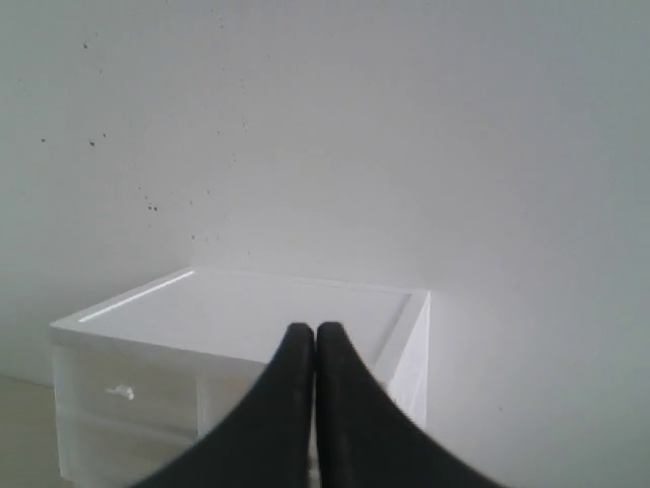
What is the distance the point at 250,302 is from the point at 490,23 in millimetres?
411

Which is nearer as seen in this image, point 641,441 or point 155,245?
point 641,441

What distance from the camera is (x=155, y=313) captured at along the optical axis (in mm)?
551

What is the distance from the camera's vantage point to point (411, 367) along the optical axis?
1.671ft

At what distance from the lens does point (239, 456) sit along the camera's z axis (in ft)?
0.213

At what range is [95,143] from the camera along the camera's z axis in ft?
2.436

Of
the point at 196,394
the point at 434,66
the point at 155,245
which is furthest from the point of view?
the point at 155,245

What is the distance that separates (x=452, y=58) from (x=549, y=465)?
1.649 ft

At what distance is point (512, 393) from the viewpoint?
618 mm

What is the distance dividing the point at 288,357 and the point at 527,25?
0.545m

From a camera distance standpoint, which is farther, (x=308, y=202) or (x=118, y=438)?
(x=308, y=202)

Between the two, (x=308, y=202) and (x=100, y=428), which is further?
(x=308, y=202)

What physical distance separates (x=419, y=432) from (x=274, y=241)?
0.614 meters

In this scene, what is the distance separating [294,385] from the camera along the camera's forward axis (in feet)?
0.282

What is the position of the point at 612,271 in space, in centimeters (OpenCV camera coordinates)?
(31.8, 5.3, 55.6)

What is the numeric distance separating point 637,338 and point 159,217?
24.66 inches

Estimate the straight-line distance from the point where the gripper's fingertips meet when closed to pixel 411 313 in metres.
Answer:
0.456

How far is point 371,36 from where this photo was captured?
0.587 m

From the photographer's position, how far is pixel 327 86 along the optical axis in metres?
0.615

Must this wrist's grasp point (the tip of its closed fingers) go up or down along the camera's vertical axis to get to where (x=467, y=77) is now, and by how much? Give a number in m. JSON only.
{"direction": "up", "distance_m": 0.195}

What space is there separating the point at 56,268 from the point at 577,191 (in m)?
0.765

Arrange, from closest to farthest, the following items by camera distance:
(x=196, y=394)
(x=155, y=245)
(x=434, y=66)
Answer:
1. (x=196, y=394)
2. (x=434, y=66)
3. (x=155, y=245)

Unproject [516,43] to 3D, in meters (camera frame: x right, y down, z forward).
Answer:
(0.207, -0.193, 0.541)

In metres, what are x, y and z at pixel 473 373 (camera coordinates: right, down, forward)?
(0.188, 0.188, 0.629)

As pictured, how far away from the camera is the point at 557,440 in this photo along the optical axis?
612 millimetres

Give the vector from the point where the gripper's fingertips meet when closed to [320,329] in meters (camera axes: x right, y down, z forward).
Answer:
(0.000, -0.008, -0.007)

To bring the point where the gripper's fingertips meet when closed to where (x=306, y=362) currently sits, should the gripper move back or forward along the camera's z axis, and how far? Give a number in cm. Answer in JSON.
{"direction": "back", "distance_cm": 2.6}
